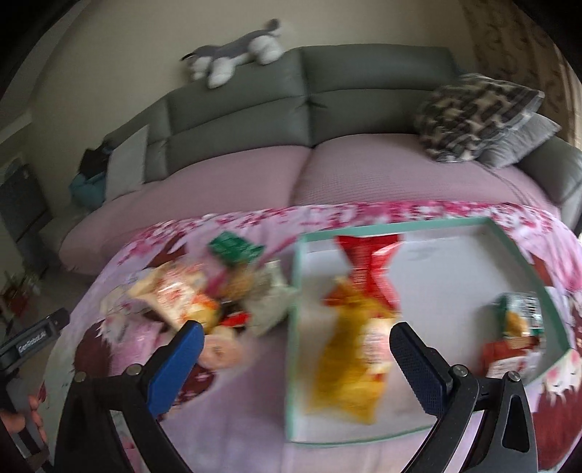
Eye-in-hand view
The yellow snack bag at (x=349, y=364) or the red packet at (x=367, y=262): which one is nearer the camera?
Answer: Closer: the yellow snack bag
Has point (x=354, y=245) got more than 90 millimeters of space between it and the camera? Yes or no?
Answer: Yes.
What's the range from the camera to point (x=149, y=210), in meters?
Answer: 0.610 meters.
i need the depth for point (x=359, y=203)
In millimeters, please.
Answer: About 372 millimeters.
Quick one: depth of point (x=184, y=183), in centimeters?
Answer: About 70.9 centimeters from the camera.
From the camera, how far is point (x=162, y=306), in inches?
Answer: Approximately 7.5 inches.
